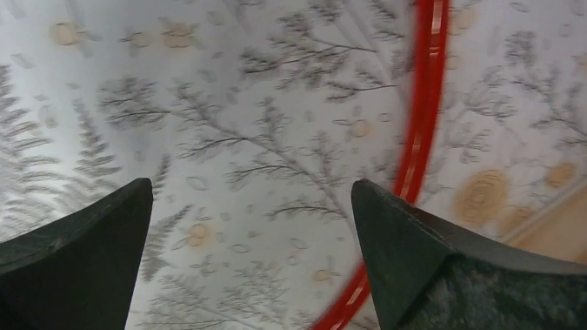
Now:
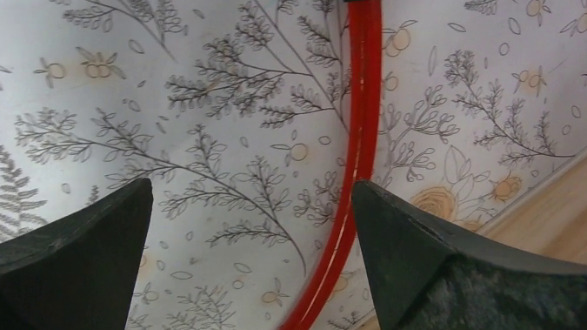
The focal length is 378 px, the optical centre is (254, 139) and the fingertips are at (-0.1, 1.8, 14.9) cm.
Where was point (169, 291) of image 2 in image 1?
[227, 264]
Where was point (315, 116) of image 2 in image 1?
[377, 92]
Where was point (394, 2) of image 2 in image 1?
out of view
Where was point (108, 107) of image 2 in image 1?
[184, 77]
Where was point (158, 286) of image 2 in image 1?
[217, 258]
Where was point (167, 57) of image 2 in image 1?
[241, 30]
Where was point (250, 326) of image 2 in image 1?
[301, 305]
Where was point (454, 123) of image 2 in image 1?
[511, 104]
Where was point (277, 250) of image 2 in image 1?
[332, 227]
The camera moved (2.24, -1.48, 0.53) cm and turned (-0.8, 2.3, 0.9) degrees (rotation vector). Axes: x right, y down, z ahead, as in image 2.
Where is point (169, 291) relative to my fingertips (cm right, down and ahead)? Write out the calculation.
Same point in image 1: (227, 264)
Lens distortion: small
With the camera's turn undone = (227, 264) rotated by (0.8, -2.3, -0.9) degrees = (214, 259)
Disparity in x = 214 − 169 = 45 px
Pixels from centre = 214 − 254 = -40 px
Depth = (focal length × move right − pixels from centre × move ahead) / disparity = (378 × 2.24 − (-40) × 0.53) / 45 = (846.72 − (-21.2)) / 45 = 867.92 / 45 = 19.3 cm
Right of the camera = (x − centre x) × depth / focal length = (169 − 254) × 19.3 / 378 = -4.3 cm
Down from the camera = (y − centre y) × depth / focal length = (291 − 139) × 19.3 / 378 = 7.8 cm
From the fingertips = (right, down, depth) − fingertips = (-4.3, 7.8, 19.3) − (-0.1, 1.8, 14.9) = (-4.2, 6.0, 4.4) cm
Between the fingers? no
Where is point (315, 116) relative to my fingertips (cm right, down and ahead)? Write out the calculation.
Same point in image 1: (377, 92)
Lens distortion: small
With the camera's turn undone = (377, 92) rotated by (0.8, -2.3, -0.9) degrees = (360, 85)
Disparity in x = 360 − 315 = 45 px
Pixels from centre = 360 − 254 = 106 px
Depth = (focal length × move right − pixels from centre × move ahead) / disparity = (378 × 2.24 − 106 × 0.53) / 45 = (846.72 − 56.18) / 45 = 790.54 / 45 = 17.6 cm
Right of the camera = (x − centre x) × depth / focal length = (315 − 254) × 17.6 / 378 = 2.8 cm
Down from the camera = (y − centre y) × depth / focal length = (116 − 139) × 17.6 / 378 = -1.1 cm
From the fingertips = (right, down, depth) − fingertips = (2.8, -1.1, 17.6) − (-0.1, 1.8, 14.9) = (2.9, -2.9, 2.7) cm
Between the fingers? no
